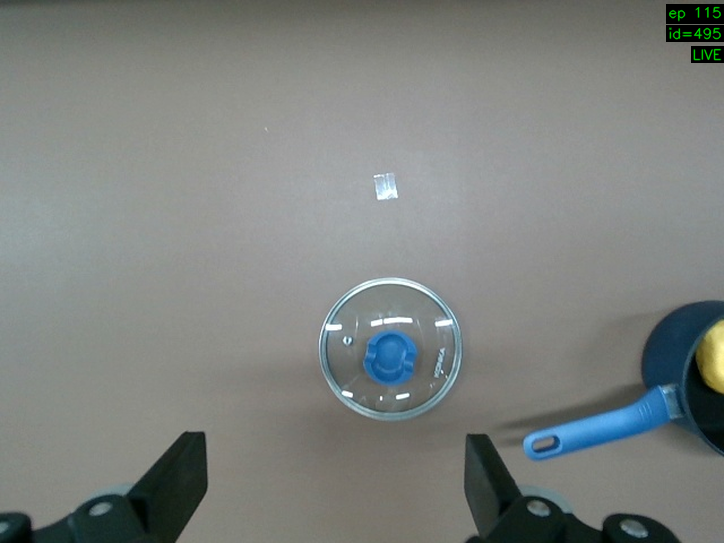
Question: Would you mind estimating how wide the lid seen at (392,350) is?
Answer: 7 in

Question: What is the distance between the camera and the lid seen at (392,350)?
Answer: 19 in

